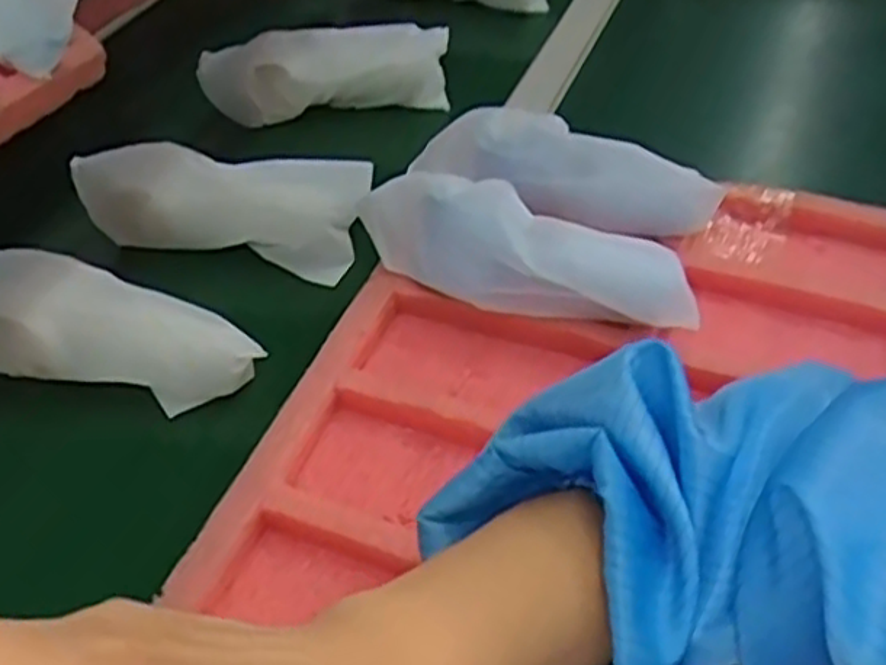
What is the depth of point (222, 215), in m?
0.580
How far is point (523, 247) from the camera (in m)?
0.493
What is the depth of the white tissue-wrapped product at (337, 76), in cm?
74.9
